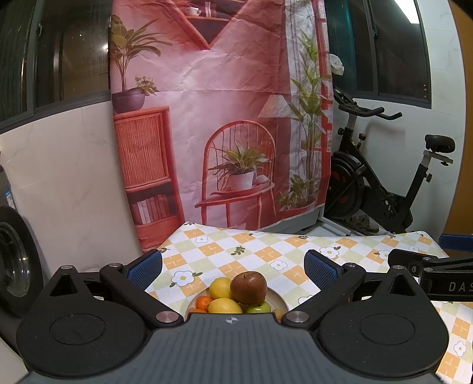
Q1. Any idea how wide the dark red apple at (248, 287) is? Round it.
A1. Best guess: 6 centimeters.

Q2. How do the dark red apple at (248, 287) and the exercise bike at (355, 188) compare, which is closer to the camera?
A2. Going with the dark red apple.

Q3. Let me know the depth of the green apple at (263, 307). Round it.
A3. Looks like 36 centimeters.

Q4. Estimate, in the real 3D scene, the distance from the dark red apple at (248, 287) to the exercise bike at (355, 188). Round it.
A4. That's roughly 129 centimeters.

